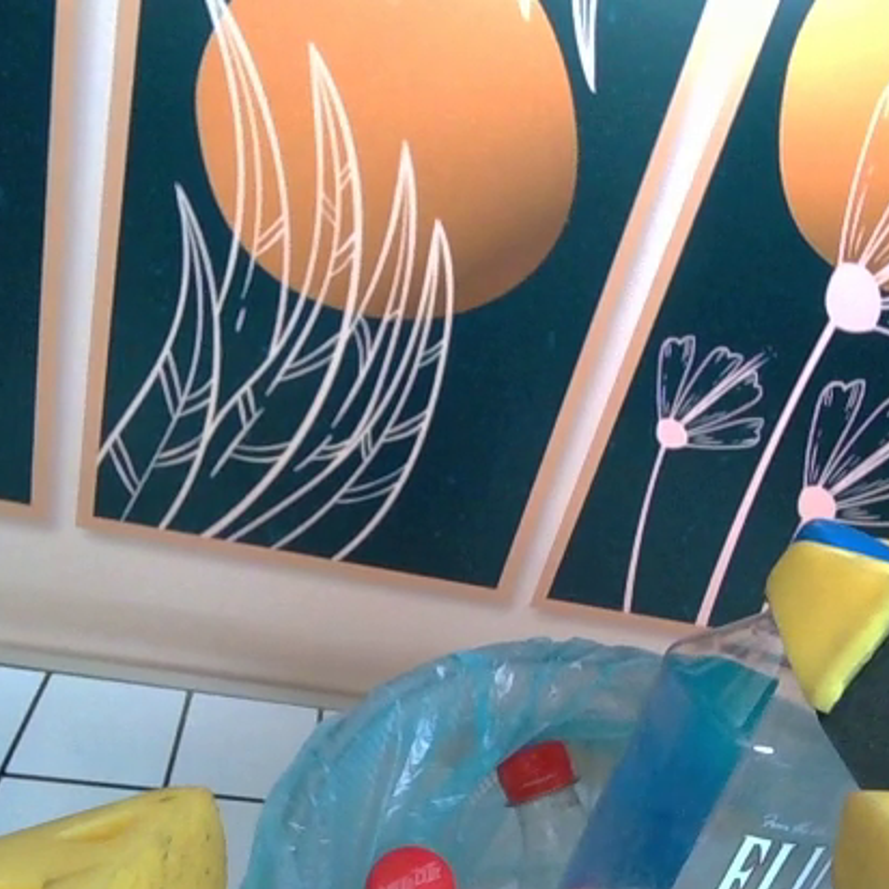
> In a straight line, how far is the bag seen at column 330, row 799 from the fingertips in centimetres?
18.4 centimeters
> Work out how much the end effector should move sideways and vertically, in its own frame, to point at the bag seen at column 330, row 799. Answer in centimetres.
left 5.9 centimeters, then down 12.0 centimeters
